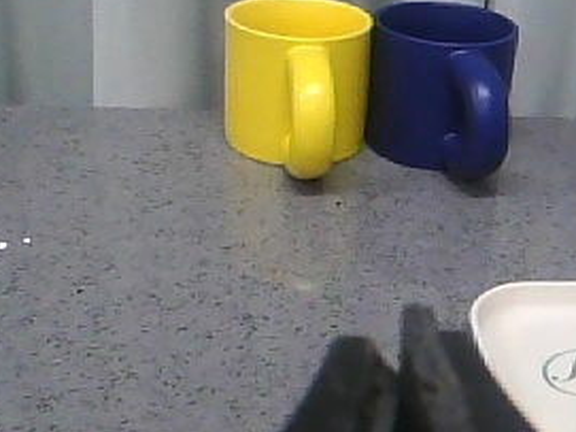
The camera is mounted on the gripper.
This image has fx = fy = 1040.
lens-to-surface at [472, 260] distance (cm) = 52.7
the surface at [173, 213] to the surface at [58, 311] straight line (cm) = 10.4
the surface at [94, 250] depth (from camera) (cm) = 52.9
